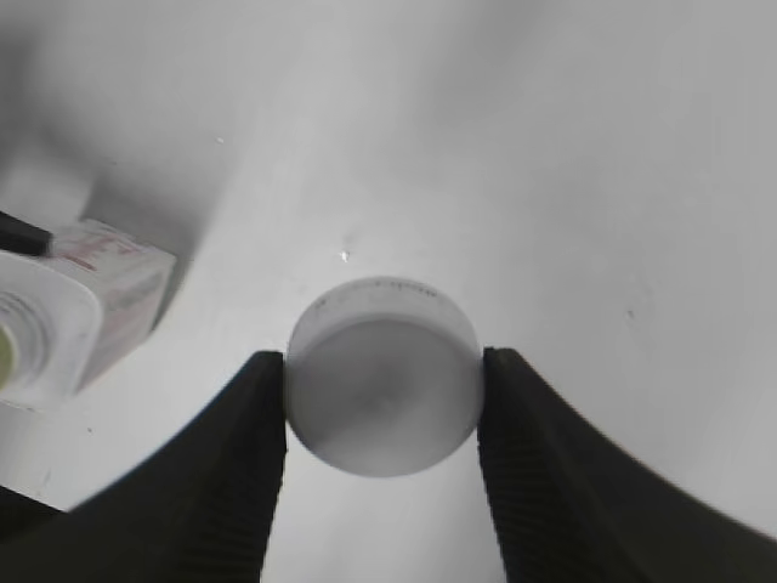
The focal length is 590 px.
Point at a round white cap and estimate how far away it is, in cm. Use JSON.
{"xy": [383, 378], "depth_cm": 10.8}
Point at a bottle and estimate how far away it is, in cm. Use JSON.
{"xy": [61, 321], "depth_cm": 21.6}
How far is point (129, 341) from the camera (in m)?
0.273
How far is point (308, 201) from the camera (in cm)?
31.5
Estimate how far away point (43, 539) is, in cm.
6.3
